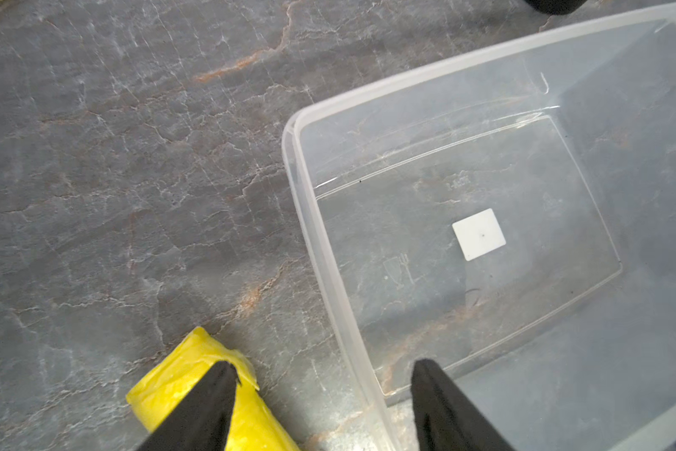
With only the camera's flash lighting them and equally reflective surfaces, which should I tell someone will look brighter, the yellow roll seen at (x=173, y=386) or the white sticker seen at (x=479, y=234)?
Options: the yellow roll | the white sticker
Answer: the yellow roll
If the camera's near clipping plane were pushed steadily outward, which of the white sticker seen at (x=479, y=234) or the yellow roll seen at (x=173, y=386) would get clipped first?
Options: the yellow roll | the white sticker
Answer: the yellow roll
The white sticker seen at (x=479, y=234) is not as close as the yellow roll seen at (x=173, y=386) to which side edge of the photo, left or right?
Options: left | right
Answer: left
